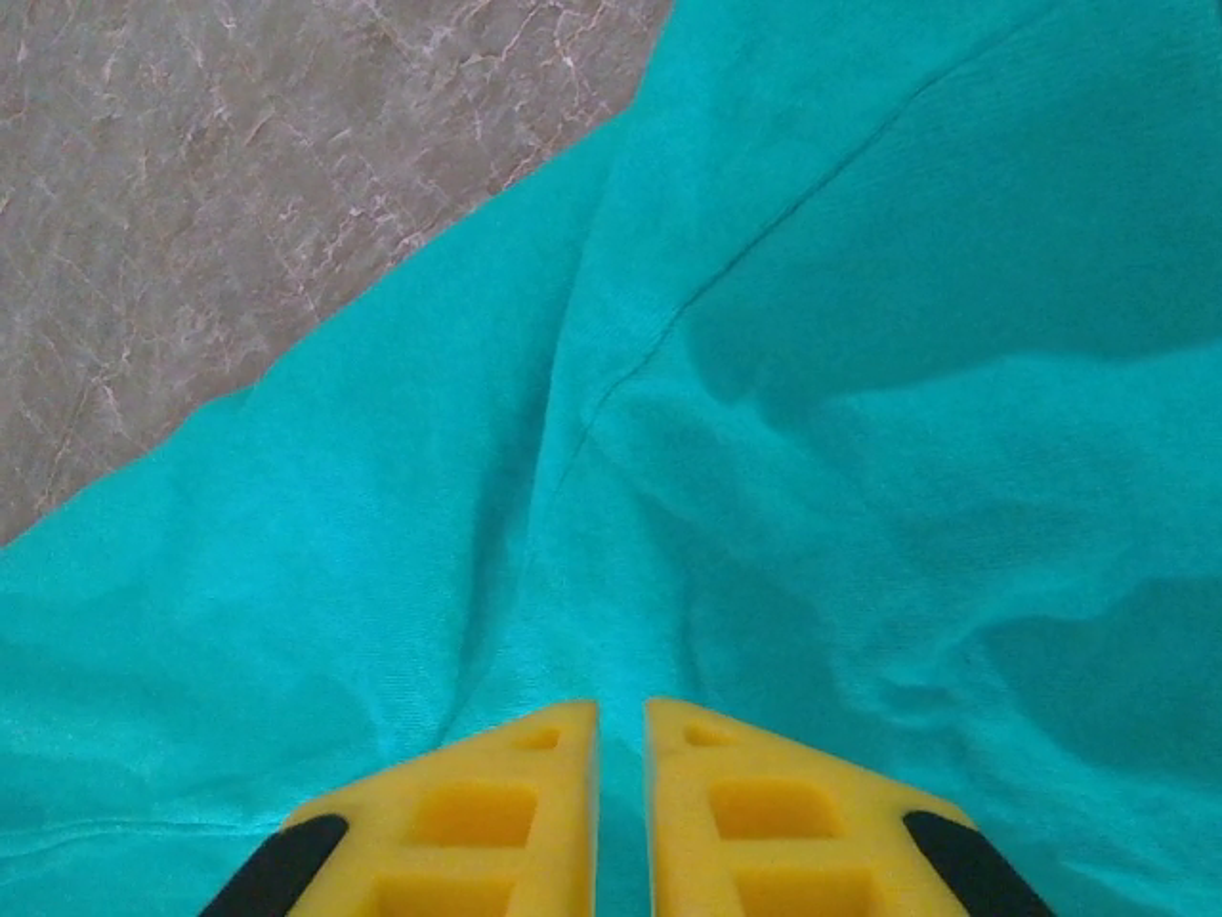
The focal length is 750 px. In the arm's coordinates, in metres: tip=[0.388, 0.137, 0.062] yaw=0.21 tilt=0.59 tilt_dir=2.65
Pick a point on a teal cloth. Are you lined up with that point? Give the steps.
Teal cloth: pixel (799, 415)
Going straight down, the gripper lands at: (728, 638)
Error right in the picture ≈ 0.011 m
Error up in the picture ≈ 0.038 m
Picture right, in the arm's axes = (cos(yaw), sin(yaw)) = (cos(0.21), sin(0.21)) = (0.978, 0.208)
Picture up, in the arm's axes = (-sin(yaw), cos(yaw)) = (-0.208, 0.978)
Move = error right · picture right + error up · picture up = 0.011 · (0.978, 0.208) + 0.038 · (-0.208, 0.978) = (0.003, 0.039) m
Goal = tip + move = (0.388, 0.137) + (0.003, 0.039) = (0.391, 0.176) m
Length of the move = √(0.003² + 0.039²) = 0.039 m
Lined up (within 0.02 m)? 0.039 ≥ 0.02, so no
